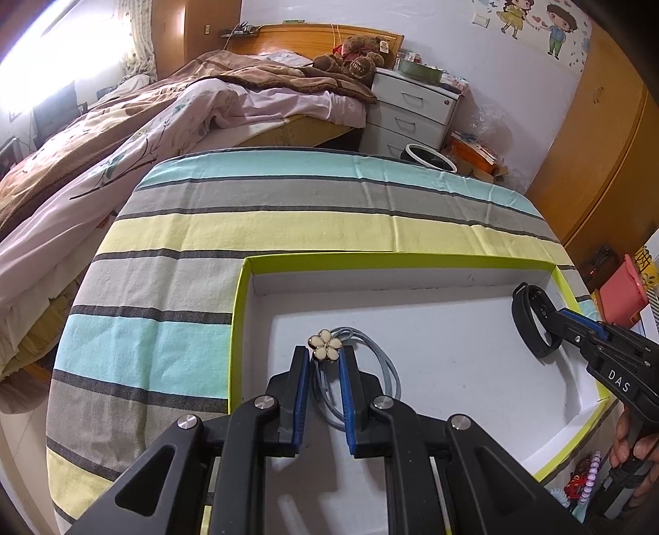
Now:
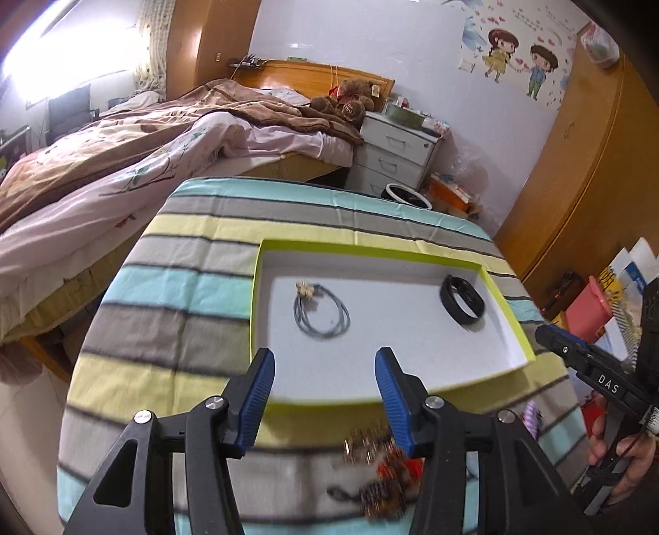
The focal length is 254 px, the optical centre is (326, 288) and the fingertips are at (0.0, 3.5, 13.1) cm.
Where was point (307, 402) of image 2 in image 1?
out of view
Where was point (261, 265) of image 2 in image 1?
[248, 298]
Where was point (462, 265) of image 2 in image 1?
[535, 266]
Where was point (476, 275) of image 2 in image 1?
[548, 277]
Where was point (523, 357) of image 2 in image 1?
[596, 394]
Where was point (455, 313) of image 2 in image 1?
[532, 341]
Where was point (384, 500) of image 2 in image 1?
out of view
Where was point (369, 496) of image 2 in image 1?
out of view
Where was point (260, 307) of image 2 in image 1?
[251, 376]
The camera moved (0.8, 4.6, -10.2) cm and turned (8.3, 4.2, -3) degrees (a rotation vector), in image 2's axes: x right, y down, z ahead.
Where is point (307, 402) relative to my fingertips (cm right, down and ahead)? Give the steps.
Same point in image 1: out of view, so can't triangulate
Depth: about 13.4 cm
Right of the camera: about -1.1 cm
Down from the camera: about 6.5 cm
Offset = (right, down, depth) - fingertips = (-1.1, 6.5, 13.4) - (0.0, 3.5, 13.1) = (-1.1, 3.0, 0.3) cm
Between the fingers? no
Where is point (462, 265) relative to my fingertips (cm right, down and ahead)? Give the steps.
Same point in image 1: (535, 266)
Lens distortion: significant, but it mostly cancels in the depth
With the camera's turn undone = (535, 266) rotated by (-8.3, -4.2, 3) degrees = (506, 313)
Parallax in y = 313 - 265 = 48 px
Pixels from centre = 313 - 288 = 25 px
Depth = (focal length * move down - pixels from centre * move ahead) / parallax = (254 * 4.6 - 25 * (-10.2)) / 48 = (1168.4 - (-255)) / 48 = 1423.4 / 48 = 29.7 cm
Right of the camera: about 17.8 cm
Down from the camera: about -3.0 cm
Offset = (right, down, depth) - fingertips = (17.8, -3.0, 29.7) - (0.0, 3.5, 13.1) = (17.8, -6.5, 16.6) cm
Between the fingers? no
